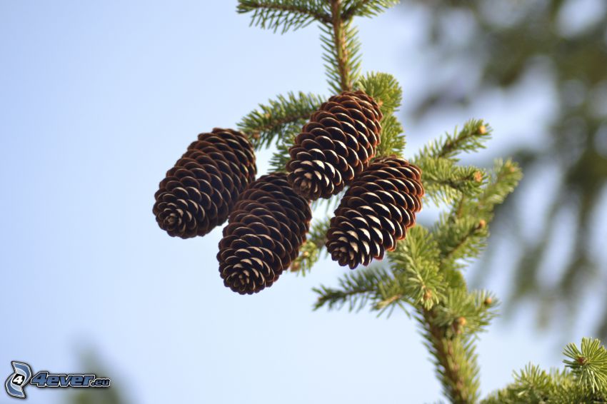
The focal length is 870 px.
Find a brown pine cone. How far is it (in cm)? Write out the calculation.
Location: (263, 234)
Endpoints: (236, 291), (286, 174)
Span in pixels = √((286 - 236)² + (291 - 174)²) = 127 px
Real span ≈ 7.7 cm
Depth = focal length · real span / span in pixels = 870 · 7.7 / 127 = 52.7 cm
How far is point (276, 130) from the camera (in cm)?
60.6
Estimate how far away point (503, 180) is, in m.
0.644
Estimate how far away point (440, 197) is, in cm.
59.2
